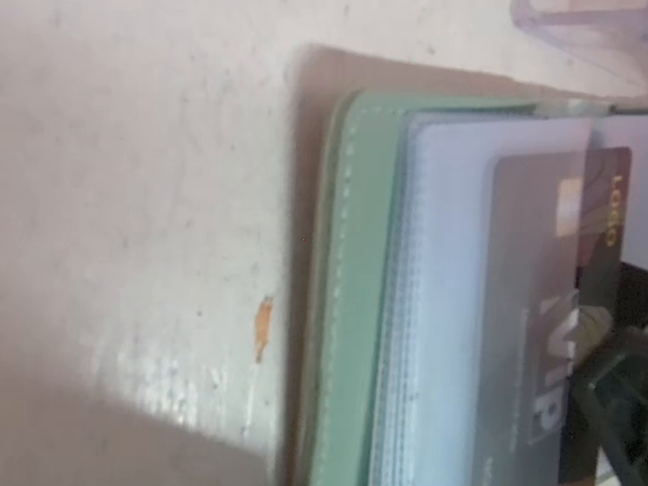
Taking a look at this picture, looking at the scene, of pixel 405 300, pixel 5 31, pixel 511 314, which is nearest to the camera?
pixel 5 31

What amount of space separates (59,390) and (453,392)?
2.92 inches

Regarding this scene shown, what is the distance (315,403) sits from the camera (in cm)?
10.0

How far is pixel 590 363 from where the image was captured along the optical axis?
0.417ft

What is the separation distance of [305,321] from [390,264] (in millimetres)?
18

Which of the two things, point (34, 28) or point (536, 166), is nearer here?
point (34, 28)

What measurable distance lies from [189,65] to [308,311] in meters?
0.042

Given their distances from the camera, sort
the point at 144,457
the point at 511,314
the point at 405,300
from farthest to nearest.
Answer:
the point at 511,314 → the point at 405,300 → the point at 144,457

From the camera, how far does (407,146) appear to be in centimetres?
10.1

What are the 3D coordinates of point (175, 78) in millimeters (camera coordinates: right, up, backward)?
(-19, 20, -74)

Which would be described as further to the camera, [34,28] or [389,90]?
[389,90]

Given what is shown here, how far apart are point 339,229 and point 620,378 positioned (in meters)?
0.068

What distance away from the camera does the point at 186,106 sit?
76 millimetres

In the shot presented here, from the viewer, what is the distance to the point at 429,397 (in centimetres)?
11.3

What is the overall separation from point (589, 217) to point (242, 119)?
9.2cm

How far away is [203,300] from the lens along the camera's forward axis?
3.30 inches

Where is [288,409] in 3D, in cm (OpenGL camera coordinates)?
(-0.6, -2.6, -9.9)

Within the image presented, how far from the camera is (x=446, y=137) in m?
0.107

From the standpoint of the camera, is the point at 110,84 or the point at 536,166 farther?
the point at 536,166

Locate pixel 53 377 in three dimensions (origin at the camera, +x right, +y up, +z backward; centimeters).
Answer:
(-3.4, -1.6, -7.1)

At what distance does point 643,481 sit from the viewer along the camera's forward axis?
0.390 ft

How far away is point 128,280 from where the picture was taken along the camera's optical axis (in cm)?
7.5

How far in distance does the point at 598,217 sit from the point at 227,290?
9.6 centimetres
